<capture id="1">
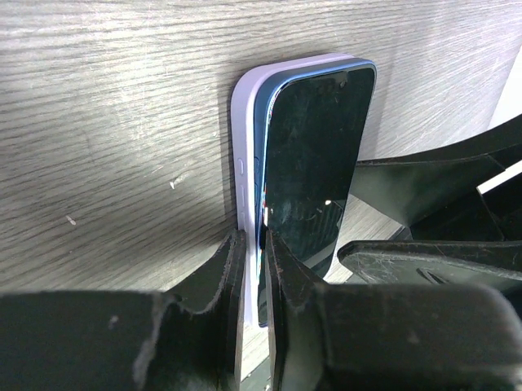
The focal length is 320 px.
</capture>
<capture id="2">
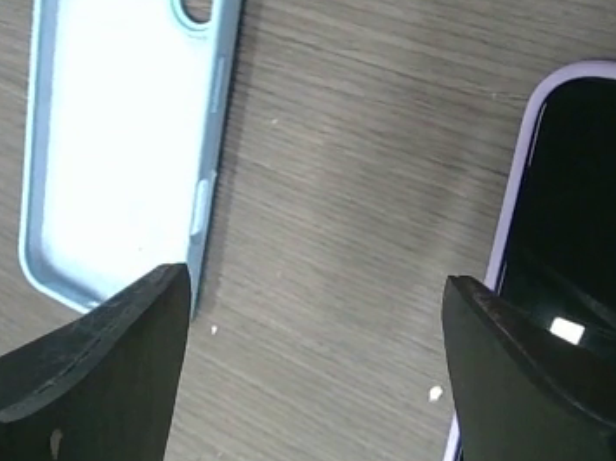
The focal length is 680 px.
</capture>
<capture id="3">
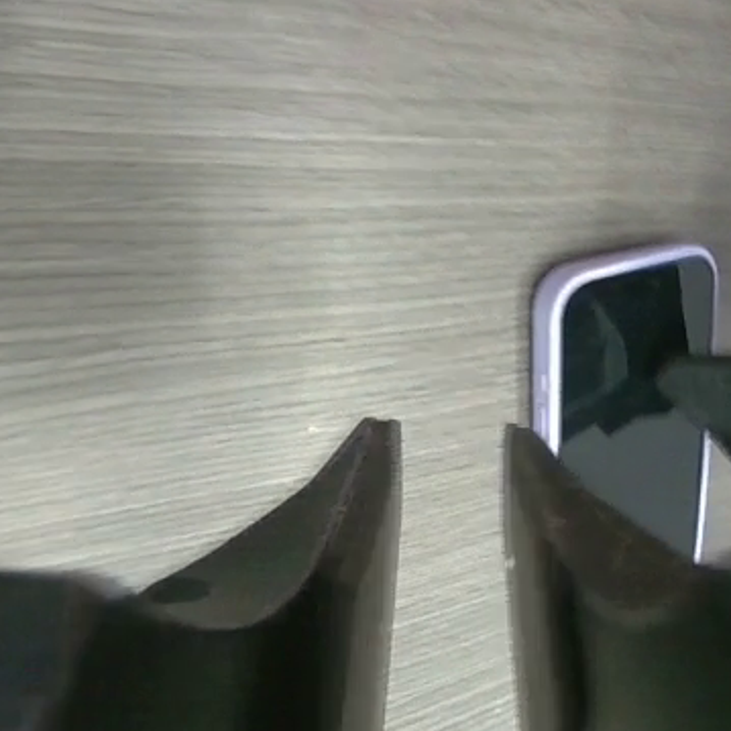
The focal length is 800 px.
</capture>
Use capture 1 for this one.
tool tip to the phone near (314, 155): 0.046 meters
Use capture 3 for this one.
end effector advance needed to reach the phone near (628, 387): 0.081 meters
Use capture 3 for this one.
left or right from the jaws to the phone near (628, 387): right
